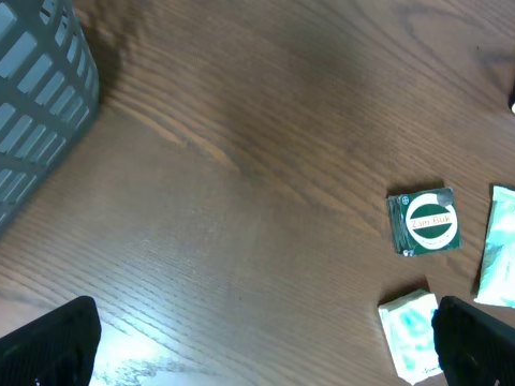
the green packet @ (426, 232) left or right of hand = right
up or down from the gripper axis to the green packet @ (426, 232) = down
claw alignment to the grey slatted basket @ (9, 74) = 13 centimeters left, 5 centimeters up
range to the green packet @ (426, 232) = 34 centimeters
